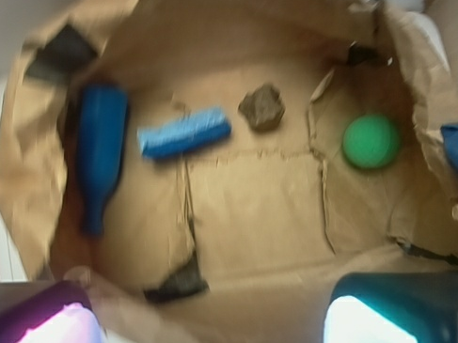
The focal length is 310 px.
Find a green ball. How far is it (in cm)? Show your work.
Location: (371, 137)
Opposite edges: (343, 141), (400, 141)
Size in the image = 400 - 343 = 57 px
Actual size ≈ 3.8 cm
Depth = focal length × actual size / size in the image = 310 × 3.8 / 57 = 20.7 cm
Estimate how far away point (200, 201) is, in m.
0.245
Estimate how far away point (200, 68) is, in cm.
25.3
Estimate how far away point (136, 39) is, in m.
0.220
